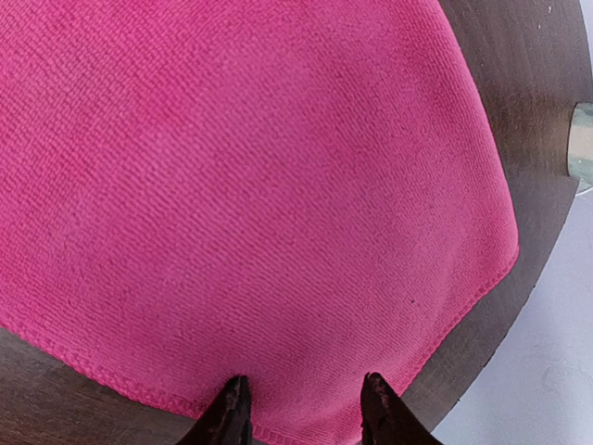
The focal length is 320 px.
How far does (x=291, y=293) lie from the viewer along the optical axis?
0.087 meters

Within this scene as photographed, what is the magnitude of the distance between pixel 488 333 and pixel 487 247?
129 millimetres

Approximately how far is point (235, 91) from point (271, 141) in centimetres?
1.5

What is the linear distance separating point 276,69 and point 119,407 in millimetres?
106

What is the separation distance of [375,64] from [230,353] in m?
0.091

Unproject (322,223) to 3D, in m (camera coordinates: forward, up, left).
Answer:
(0.086, -0.001, -0.006)

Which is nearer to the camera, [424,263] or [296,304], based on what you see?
[296,304]

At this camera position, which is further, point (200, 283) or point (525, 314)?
point (525, 314)

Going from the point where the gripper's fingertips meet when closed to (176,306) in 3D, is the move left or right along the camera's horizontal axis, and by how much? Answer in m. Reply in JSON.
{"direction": "left", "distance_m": 0.032}

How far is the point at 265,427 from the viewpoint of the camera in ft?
0.327

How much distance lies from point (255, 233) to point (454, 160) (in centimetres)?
7.5

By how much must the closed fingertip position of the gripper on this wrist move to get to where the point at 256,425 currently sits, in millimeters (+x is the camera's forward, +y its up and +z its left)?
(5, -20, 18)

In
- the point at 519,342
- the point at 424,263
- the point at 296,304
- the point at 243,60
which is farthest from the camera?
the point at 519,342

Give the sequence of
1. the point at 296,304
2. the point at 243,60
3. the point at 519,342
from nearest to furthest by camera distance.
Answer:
the point at 243,60
the point at 296,304
the point at 519,342

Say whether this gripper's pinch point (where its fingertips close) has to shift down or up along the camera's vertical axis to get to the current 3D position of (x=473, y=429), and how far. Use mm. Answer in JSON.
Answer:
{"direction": "down", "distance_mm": 156}

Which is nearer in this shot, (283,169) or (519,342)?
(283,169)

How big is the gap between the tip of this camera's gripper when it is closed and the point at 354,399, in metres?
0.042

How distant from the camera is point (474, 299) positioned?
13.4 centimetres

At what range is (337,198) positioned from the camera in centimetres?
8.6

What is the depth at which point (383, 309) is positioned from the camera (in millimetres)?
107

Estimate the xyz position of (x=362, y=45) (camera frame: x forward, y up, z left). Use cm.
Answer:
(7.4, 4.7, -1.7)

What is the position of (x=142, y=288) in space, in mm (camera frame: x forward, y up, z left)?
(66, -16, 37)

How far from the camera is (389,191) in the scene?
0.094 meters

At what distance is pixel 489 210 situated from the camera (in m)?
0.116

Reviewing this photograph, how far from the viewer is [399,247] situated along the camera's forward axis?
103 mm

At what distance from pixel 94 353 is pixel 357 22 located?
0.363 feet

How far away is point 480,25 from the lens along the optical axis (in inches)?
4.03
